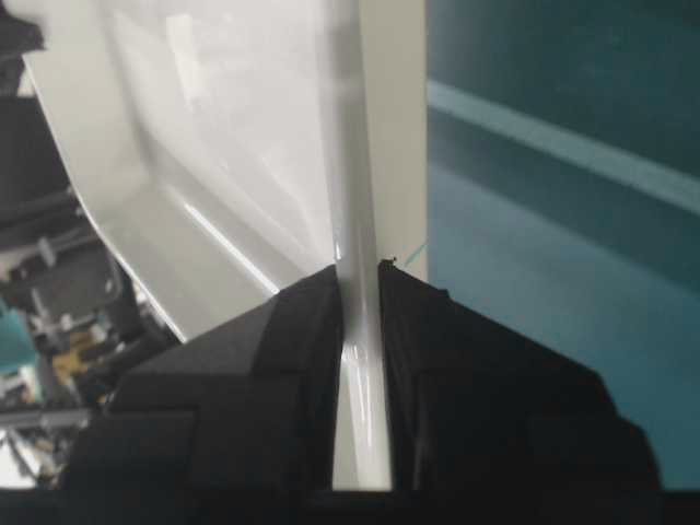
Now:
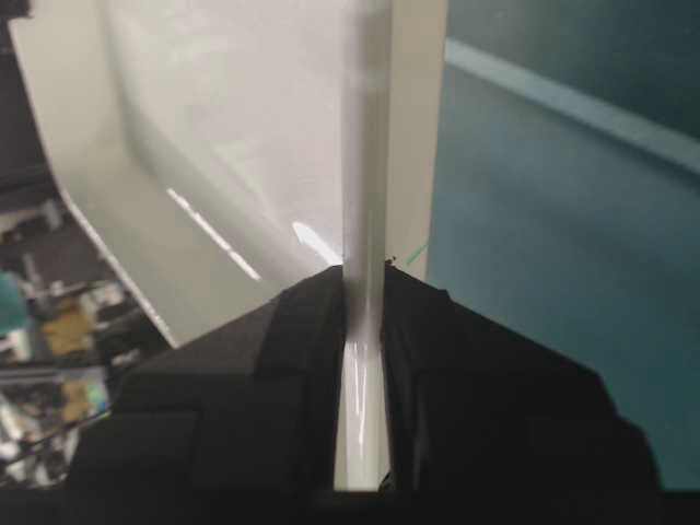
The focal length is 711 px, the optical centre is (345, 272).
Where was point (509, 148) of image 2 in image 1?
[445, 173]
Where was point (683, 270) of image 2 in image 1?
[631, 299]
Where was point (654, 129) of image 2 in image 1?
[586, 147]
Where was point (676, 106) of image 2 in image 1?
[606, 121]
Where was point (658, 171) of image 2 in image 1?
[596, 192]
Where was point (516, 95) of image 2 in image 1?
[446, 117]
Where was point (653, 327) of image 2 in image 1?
[608, 361]
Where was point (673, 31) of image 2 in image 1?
[594, 39]
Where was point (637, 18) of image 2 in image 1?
[556, 27]
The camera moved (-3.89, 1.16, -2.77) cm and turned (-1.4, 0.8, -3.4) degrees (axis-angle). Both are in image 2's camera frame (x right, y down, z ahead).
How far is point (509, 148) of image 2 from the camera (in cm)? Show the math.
In image 1: (445, 173)
Lens distortion: small
Without the rotation = (445, 173) rotated by (1.4, -0.8, 3.4) degrees = (441, 161)
Shift in x = 441 - 509 = -68 px
Pixels from centre = 441 - 345 = 96 px
Depth = (focal length * move right - pixels from centre * move ahead) / shift = (711 * (-3.89) - 96 * (-2.77)) / (-68) = (-2765.79 - (-265.92)) / (-68) = -2499.87 / (-68) = 36.8 cm
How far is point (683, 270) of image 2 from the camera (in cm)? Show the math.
In image 1: (631, 299)
Lens distortion: small
Without the rotation = (631, 299) rotated by (1.4, -0.8, 3.4) degrees = (618, 298)
Shift in x = 618 - 683 = -65 px
Pixels from centre = 618 - 345 = 273 px
Depth = (focal length * move right - pixels from centre * move ahead) / shift = (711 * (-3.89) - 273 * (-2.77)) / (-65) = (-2765.79 - (-756.21)) / (-65) = -2009.58 / (-65) = 30.9 cm
